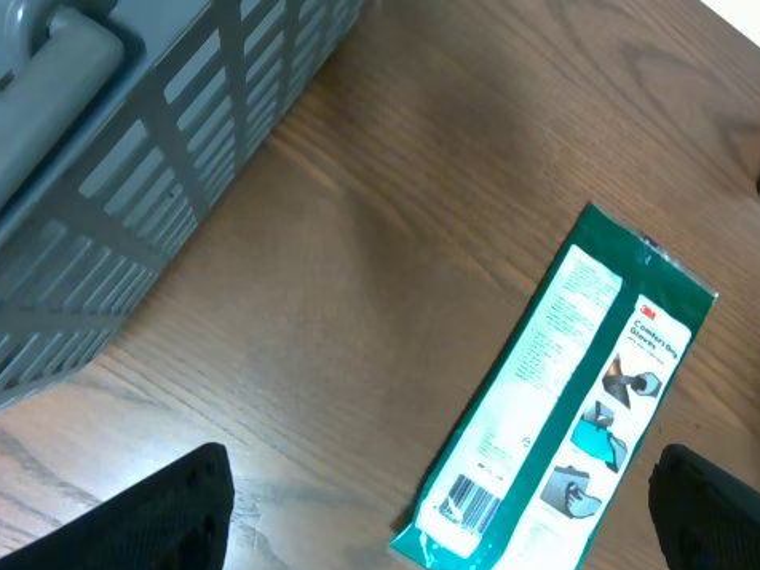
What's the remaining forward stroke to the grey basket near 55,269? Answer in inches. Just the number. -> 2.7
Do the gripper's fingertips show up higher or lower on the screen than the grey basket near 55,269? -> lower
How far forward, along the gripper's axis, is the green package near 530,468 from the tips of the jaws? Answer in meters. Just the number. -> 0.209
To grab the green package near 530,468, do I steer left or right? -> right
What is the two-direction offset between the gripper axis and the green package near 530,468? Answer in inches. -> 2.5 to the right / 8.3 down
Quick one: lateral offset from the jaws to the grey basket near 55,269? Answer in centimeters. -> 11.6 to the left
